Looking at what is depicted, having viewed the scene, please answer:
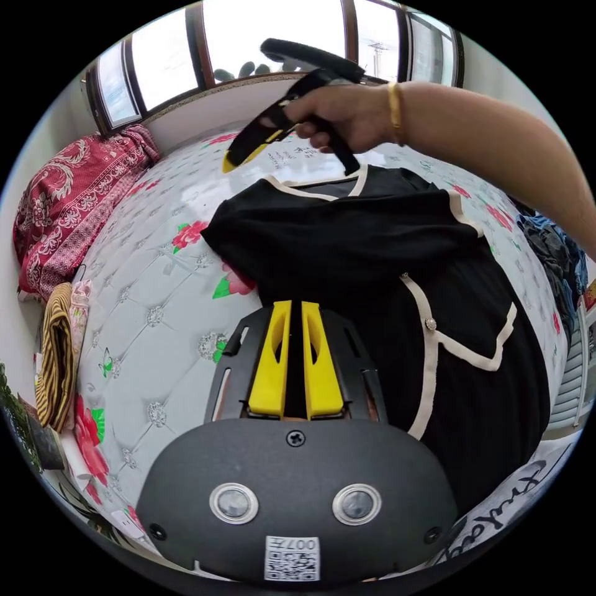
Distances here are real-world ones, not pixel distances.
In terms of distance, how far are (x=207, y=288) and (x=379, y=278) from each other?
22.0 cm

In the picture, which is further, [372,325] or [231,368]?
[372,325]

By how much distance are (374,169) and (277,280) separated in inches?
15.31

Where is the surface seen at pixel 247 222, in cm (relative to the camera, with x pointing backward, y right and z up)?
(-22.4, -7.6, 11.4)

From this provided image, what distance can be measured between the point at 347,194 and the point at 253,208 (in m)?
0.181

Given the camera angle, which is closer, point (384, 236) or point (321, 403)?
point (321, 403)

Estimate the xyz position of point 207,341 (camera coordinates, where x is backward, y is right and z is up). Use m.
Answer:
(-0.185, -0.111, -0.044)

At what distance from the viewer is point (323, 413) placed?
6.1 centimetres

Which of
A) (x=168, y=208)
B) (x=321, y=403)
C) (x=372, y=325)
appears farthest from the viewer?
(x=168, y=208)

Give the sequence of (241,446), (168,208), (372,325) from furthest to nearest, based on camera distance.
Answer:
(168,208)
(372,325)
(241,446)

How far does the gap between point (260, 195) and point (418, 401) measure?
383 millimetres

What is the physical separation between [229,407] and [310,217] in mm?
249

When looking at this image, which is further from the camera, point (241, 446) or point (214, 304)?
point (214, 304)

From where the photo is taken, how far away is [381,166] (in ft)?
1.217

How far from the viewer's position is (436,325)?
16.9 centimetres

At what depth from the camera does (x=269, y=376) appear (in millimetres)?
72

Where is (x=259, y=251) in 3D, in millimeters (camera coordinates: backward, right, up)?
(-214, -54, 67)

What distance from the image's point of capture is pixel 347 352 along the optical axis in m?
0.084

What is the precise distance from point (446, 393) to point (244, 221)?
13.18 inches

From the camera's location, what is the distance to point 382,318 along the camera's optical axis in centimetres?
17.7

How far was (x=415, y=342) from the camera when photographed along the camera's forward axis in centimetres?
16.2

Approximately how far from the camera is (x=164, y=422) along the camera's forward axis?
0.458 ft

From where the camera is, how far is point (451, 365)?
0.483 feet
